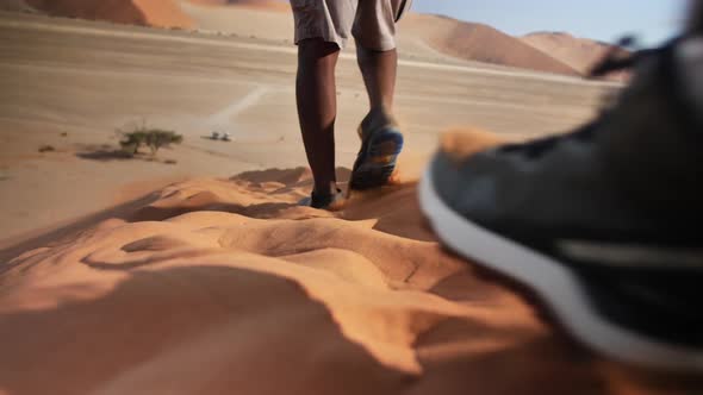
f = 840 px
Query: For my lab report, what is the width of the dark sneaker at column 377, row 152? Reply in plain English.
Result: roughly 0.11 m
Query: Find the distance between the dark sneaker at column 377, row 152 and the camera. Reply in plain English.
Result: It's about 2.55 m away.
